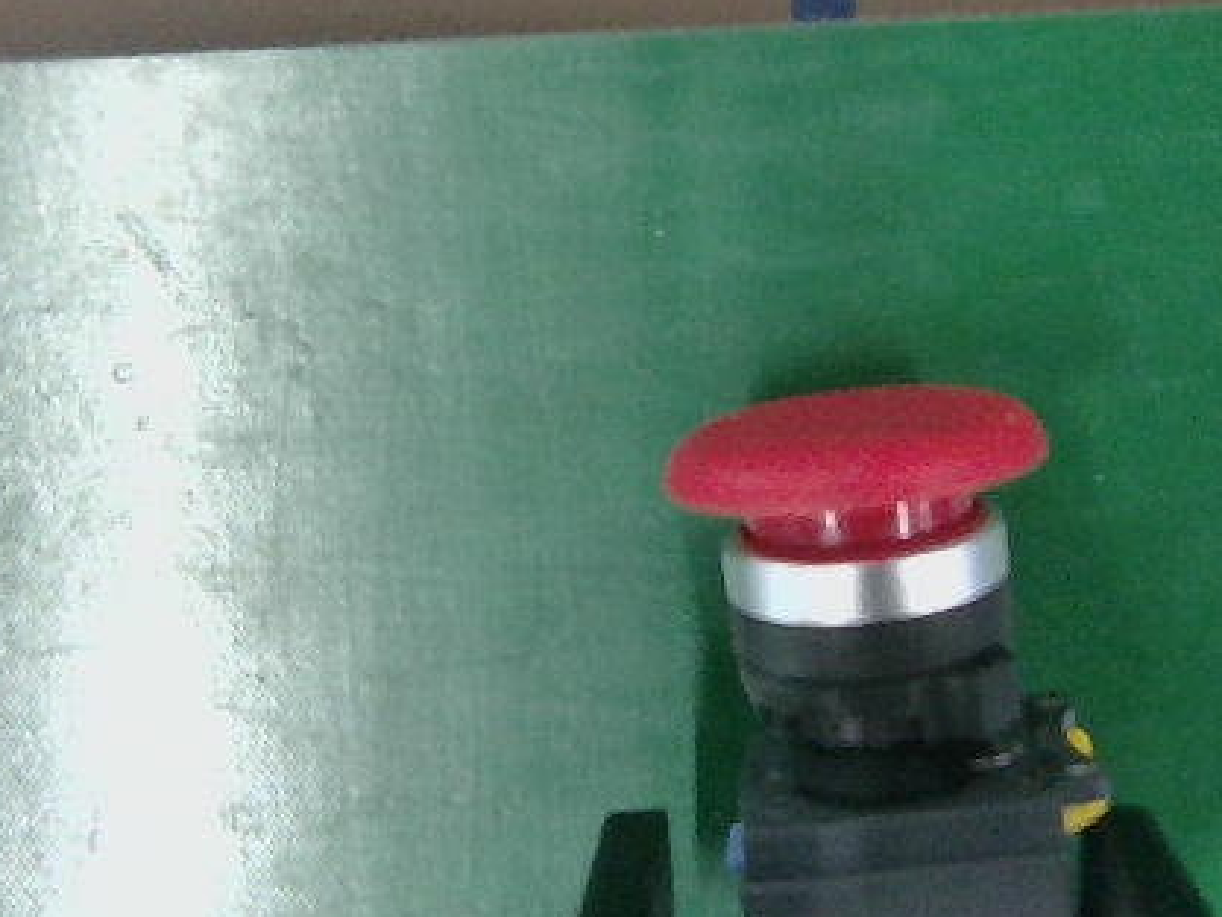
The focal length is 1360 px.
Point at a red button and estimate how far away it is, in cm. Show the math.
Pixel: (857, 461)
Endpoints: (669, 484), (1046, 456)
Apparent size = √((1046 - 669)² + (484 - 456)²) = 378 px
Actual size ≈ 4.1 cm
Depth = focal length × actual size / apparent size = 1360 × 4.1 / 378 = 14.8 cm
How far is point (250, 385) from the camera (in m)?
0.162
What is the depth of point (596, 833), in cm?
16.6
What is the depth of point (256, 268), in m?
0.160
